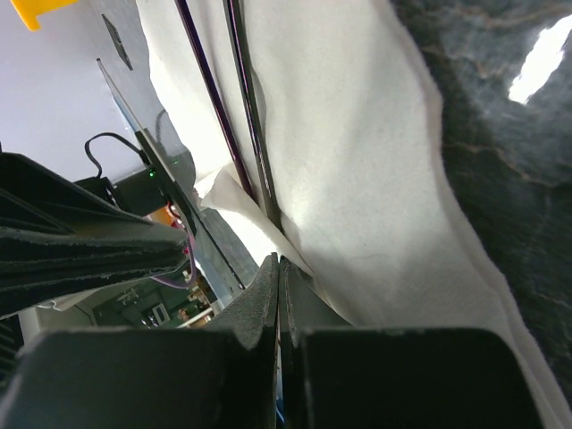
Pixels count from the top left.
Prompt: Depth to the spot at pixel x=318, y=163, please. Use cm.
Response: It's 8.9 centimeters away.

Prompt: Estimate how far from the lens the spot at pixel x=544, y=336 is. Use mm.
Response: It's roughly 56 millimeters from the lens.

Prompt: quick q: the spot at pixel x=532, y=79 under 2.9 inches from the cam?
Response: Yes.

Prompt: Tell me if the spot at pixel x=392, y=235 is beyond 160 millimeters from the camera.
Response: No.

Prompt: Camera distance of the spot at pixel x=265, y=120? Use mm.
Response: 103 millimeters or so.

